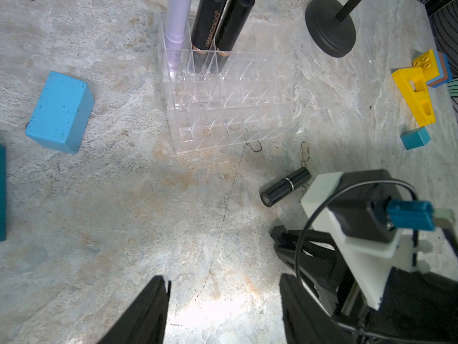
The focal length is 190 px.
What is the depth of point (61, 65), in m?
0.193
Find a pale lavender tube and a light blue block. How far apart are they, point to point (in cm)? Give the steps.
Pale lavender tube: at (176, 31), depth ~ 16.0 cm
Light blue block: at (56, 127), depth ~ 15.8 cm
Difference in the image plane ~ 12.3 cm
Depth difference = 16.0 - 15.8 = 0.2 cm
Distance = sqrt(difference in the image plane**2 + depth difference**2) = sqrt(12.3**2 + 0.2**2) = 12.3 cm
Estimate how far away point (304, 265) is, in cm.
19.6
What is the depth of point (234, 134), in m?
0.252
